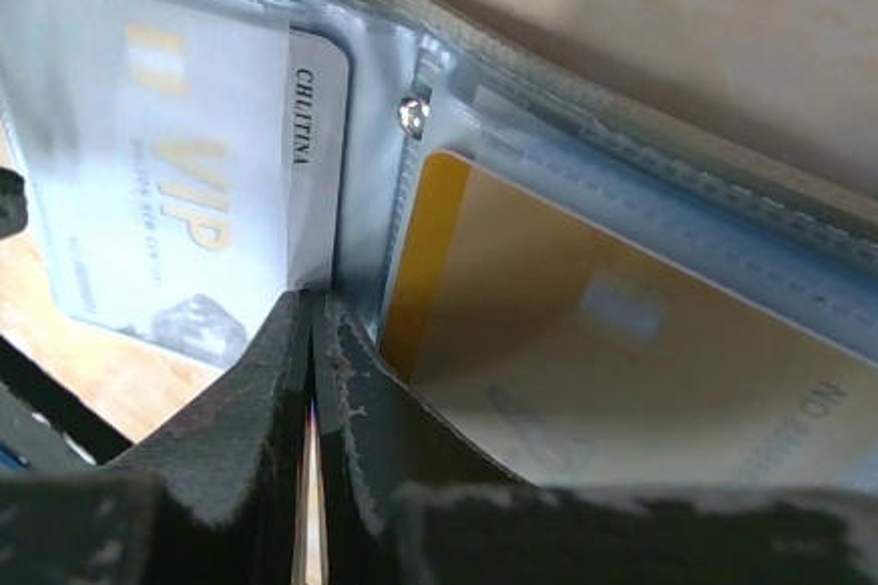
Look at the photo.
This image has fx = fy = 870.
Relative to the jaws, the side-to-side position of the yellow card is 4 cm to the right.
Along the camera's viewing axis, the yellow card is 10 cm out.
